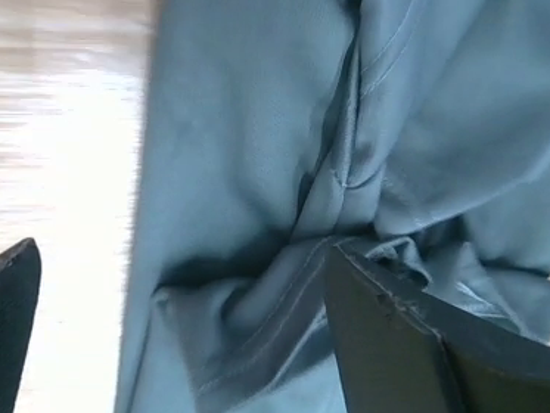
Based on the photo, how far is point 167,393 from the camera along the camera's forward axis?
26.9 cm

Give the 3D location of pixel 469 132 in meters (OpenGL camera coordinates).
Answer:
(0.079, 0.031, -0.247)

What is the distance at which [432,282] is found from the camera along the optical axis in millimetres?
250

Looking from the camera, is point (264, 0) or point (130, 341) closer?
point (264, 0)

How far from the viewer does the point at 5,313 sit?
11.2 cm

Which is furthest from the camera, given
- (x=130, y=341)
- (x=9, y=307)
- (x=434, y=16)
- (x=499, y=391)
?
(x=130, y=341)

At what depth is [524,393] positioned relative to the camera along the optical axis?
67mm

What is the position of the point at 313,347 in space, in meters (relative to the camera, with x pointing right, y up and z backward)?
(0.014, -0.052, -0.222)

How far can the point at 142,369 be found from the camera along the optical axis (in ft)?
0.859

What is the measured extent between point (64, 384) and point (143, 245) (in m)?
0.089

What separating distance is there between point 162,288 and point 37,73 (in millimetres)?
103

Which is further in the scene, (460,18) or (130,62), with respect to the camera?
(460,18)

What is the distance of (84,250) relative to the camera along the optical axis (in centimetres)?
23.1

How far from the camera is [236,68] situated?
0.673 ft

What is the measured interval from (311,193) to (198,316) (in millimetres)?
66

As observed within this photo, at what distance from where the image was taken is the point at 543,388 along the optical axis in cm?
6.3

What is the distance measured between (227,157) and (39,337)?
118mm

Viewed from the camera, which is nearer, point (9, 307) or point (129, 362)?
point (9, 307)

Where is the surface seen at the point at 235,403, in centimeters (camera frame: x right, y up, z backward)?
(-1.5, -7.2, -21.4)

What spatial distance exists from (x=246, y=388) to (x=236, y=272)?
53mm

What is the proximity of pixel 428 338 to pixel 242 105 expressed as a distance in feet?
0.461

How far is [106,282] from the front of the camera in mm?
243

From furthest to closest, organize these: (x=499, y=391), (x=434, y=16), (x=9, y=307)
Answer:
1. (x=434, y=16)
2. (x=9, y=307)
3. (x=499, y=391)
